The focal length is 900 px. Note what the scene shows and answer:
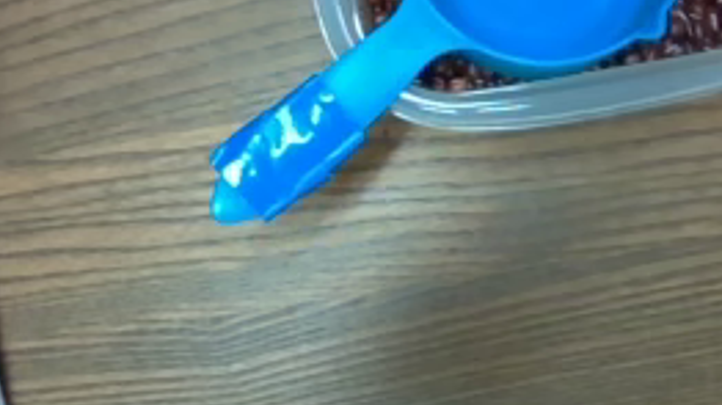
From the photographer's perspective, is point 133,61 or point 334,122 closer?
point 334,122

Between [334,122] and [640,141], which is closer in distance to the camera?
[334,122]

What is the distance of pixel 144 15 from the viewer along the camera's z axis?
1.141 feet

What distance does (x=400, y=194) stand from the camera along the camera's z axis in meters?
0.34

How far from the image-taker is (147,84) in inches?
13.68

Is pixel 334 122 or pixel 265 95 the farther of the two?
pixel 265 95

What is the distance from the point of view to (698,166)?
13.18 inches

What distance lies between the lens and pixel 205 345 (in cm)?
34.6

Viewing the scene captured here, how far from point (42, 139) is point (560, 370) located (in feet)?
0.72

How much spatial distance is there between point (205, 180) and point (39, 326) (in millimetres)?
88

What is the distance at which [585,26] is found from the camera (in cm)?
28.3

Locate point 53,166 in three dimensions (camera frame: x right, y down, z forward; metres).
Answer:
(-0.118, -0.013, 0.349)

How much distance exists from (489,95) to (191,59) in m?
0.13

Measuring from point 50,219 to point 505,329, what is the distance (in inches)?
7.12

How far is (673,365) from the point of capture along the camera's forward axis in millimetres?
335

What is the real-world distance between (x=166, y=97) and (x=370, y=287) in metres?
0.11

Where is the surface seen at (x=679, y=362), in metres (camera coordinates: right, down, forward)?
(0.122, 0.061, 0.335)

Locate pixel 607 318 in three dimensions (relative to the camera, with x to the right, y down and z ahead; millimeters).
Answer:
(94, 44, 337)

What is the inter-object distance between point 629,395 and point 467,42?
15.8 cm

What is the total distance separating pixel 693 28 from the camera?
289mm

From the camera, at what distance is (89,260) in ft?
1.14
